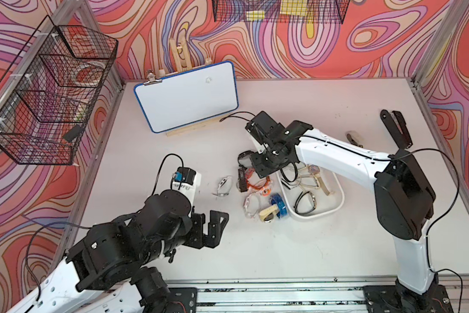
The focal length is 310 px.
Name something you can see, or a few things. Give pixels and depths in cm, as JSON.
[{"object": "white pink kids watch", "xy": [250, 204], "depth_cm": 90.5}, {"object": "dark brown leather watch", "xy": [242, 179], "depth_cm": 90.6}, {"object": "blue framed whiteboard", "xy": [186, 98], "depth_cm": 91.2}]
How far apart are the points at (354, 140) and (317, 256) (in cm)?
38.3
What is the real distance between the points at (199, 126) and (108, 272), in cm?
63.8
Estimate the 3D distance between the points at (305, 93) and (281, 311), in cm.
76.8
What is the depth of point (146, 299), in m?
0.632
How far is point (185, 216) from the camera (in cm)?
49.8
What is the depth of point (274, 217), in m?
0.884
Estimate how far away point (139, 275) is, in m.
0.664
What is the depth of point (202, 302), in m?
0.765
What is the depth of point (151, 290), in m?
0.652
